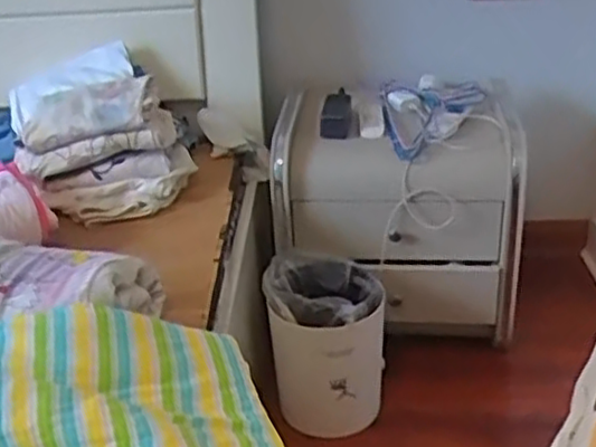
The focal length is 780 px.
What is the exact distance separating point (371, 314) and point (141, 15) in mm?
827

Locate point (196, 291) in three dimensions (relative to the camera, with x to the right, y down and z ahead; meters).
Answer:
(-0.153, 0.102, 1.165)

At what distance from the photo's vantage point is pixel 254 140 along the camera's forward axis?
169.8cm

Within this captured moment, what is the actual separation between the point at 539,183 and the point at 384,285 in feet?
2.052

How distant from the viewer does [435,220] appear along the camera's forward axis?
150.6cm

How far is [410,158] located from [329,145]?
169mm

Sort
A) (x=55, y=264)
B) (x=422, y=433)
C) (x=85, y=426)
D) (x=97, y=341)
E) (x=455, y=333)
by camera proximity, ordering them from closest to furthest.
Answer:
(x=85, y=426), (x=97, y=341), (x=55, y=264), (x=422, y=433), (x=455, y=333)

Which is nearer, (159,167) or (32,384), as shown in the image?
(32,384)

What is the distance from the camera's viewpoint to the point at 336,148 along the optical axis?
1.571m

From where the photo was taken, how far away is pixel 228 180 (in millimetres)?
1558

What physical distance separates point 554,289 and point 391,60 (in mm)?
689

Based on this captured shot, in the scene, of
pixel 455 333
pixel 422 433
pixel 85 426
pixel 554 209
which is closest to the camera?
pixel 85 426

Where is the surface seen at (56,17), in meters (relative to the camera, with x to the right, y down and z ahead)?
(-0.562, -0.480, 1.793)

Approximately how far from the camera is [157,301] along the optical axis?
1.074 m

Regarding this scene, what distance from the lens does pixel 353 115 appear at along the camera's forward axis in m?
1.673

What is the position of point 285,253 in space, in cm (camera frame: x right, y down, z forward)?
(-2.4, 5.7, 150.0)

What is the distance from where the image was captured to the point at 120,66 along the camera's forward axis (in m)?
1.646

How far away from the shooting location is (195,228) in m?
1.395

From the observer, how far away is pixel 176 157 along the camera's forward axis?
1520 millimetres

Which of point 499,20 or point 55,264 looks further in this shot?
point 499,20

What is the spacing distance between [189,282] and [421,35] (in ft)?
3.091

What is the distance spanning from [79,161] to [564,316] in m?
1.219

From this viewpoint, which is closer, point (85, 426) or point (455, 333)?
point (85, 426)
